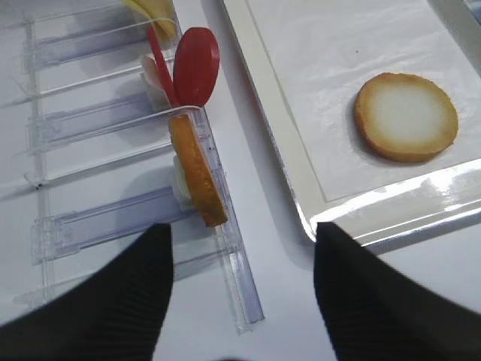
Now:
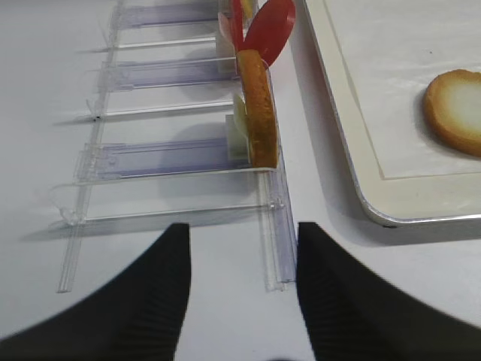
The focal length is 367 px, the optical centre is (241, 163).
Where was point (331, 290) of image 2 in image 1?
on the gripper
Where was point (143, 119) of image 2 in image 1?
[87, 178]
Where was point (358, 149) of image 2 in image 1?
[300, 174]
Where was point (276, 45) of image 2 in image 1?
[206, 86]
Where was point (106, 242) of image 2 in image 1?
hidden
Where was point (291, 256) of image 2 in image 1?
[255, 296]
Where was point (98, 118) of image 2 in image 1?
[40, 186]
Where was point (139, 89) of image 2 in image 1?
[75, 142]
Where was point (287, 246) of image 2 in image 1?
[250, 287]
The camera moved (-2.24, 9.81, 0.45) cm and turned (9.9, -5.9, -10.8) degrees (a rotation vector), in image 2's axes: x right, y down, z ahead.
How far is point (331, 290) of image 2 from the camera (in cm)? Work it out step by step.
In image 1: it moves with the camera, so can't triangulate
Estimated depth ≈ 8.1 cm
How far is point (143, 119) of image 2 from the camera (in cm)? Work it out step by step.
In image 1: (87, 178)
Lens distortion: small
Without the rotation = (87, 178) rotated by (-9.9, 5.9, 10.8) degrees = (122, 215)
Shift in y = 215 - 119 = 96 px
Pixels from centre = 215 - 163 = 52 px
Depth = (focal length * move down - pixels from centre * move ahead) / shift = (367 * 9.81 - 52 * 0.45) / 96 = (3600.27 - 23.4) / 96 = 3576.87 / 96 = 37.3 cm
